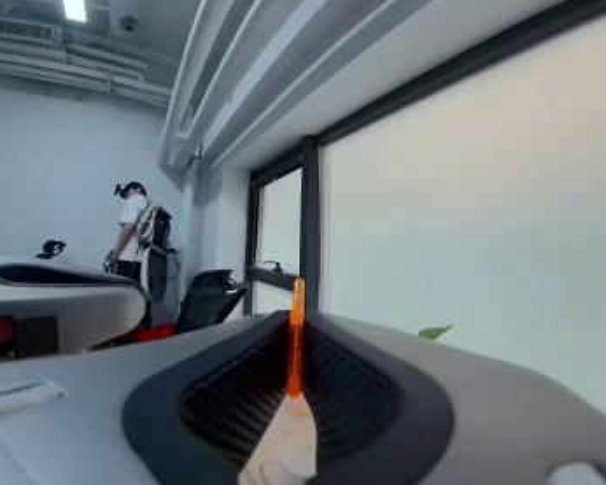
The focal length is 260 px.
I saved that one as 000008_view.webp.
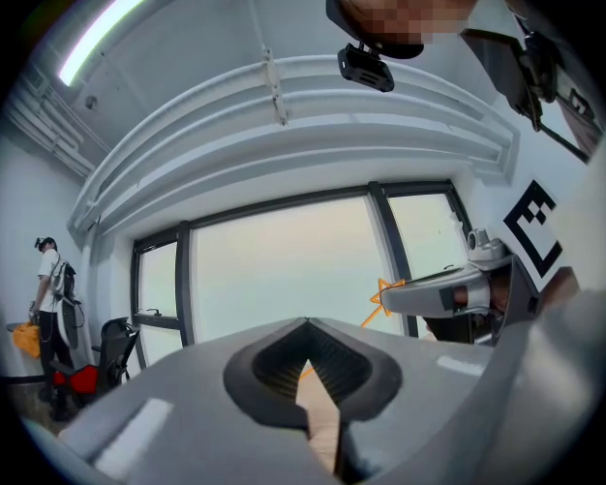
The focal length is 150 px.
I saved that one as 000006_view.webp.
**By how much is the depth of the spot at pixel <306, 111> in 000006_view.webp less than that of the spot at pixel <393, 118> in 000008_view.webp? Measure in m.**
0.400 m.

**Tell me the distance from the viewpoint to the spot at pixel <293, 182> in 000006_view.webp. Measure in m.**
0.911 m.

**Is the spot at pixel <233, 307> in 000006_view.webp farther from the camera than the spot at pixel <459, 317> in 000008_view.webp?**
Yes.

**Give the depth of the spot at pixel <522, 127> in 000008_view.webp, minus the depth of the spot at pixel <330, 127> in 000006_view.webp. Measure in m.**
-0.168 m.

